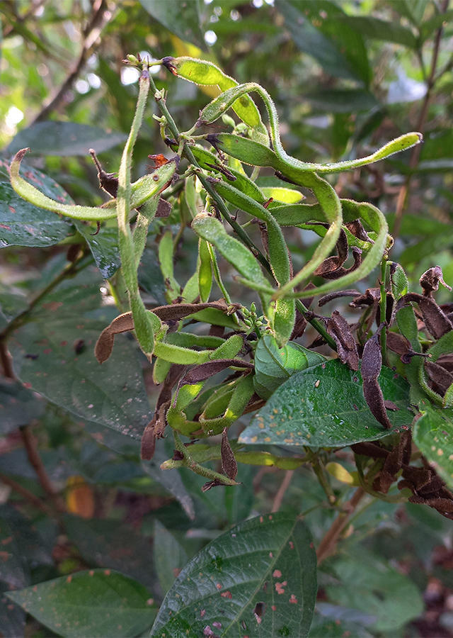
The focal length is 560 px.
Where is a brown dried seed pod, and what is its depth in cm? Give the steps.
Location: (343, 340)
Endpoints: (333, 312), (356, 371)
Span in the image = sqrt((356 - 333)**2 + (371 - 312)**2) = 63 px
Actual span ~ 2.4 cm
Depth = focal length * actual span / span in the image = 560 * 2.4 / 63 = 21.3 cm
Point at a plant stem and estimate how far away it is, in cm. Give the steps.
Location: (207, 183)
Endpoints: (149, 79), (272, 276)
Span in the image = sqrt((272 - 149)**2 + (276 - 79)**2) = 232 px
Actual span ~ 8.0 cm
Depth = focal length * actual span / span in the image = 560 * 8.0 / 232 = 19.3 cm
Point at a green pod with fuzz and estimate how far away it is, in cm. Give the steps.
Location: (224, 84)
Endpoints: (167, 57), (268, 136)
Span in the image = sqrt((268 - 167)**2 + (136 - 57)**2) = 128 px
Actual span ~ 4.6 cm
Depth = focal length * actual span / span in the image = 560 * 4.6 / 128 = 20.1 cm
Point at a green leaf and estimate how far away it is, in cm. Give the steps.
Location: (326, 409)
Endpoints: (243, 432), (408, 395)
Span in the image = sqrt((408 - 243)**2 + (432 - 395)**2) = 169 px
Actual span ~ 5.8 cm
Depth = focal length * actual span / span in the image = 560 * 5.8 / 169 = 19.2 cm
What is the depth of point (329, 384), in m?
0.200
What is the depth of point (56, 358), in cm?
29.7
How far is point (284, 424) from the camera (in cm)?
17.9
